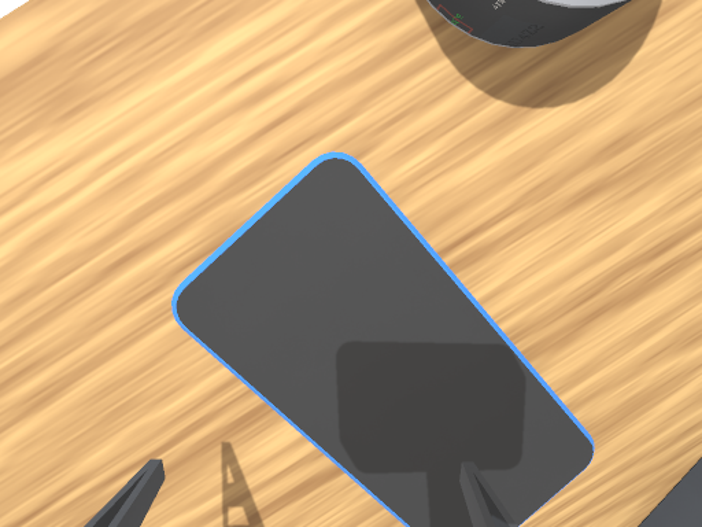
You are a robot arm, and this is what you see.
**Need depth of the point at <43, 513> from the camera. Measure in mm.**
Approx. 130 millimetres.

**Can you tell if the phone at <379, 352> is more than 300 millimetres away from the camera?**
No.

**The phone at <379, 352> from the point at <542, 471>, distance (mm)?**
Approx. 85 millimetres.

**How big is the depth gap between the point at <667, 412> and the point at <325, 395> (mm)?**
Approx. 31 millimetres.

**Quick sanity check: the point at <542, 471> more than 200 millimetres out from the camera?**
No.

**Compute the depth of the point at <34, 14> in camera coordinates. Measure in mm.**
Approx. 103 millimetres.

